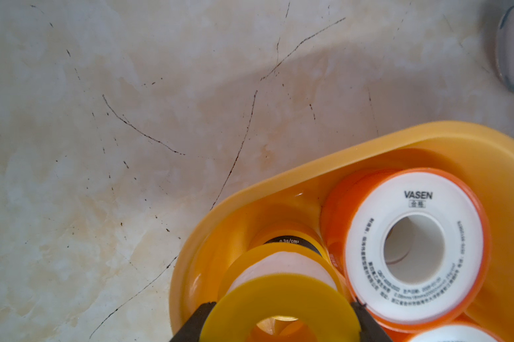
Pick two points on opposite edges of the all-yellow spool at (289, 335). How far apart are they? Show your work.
Physical size ≈ 5.2 cm
Edges: (200, 335), (359, 335)
Apparent size = 359 - 200 = 159 px
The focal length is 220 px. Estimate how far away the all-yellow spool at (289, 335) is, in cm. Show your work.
Depth = focal length * physical size / apparent size = 220 * 5.2 / 159 = 7.2 cm
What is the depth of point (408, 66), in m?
0.136
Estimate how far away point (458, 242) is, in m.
0.100
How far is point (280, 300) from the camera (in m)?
0.071
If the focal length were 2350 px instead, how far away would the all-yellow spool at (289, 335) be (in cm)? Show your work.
Depth = focal length * physical size / apparent size = 2350 * 5.2 / 159 = 76.9 cm
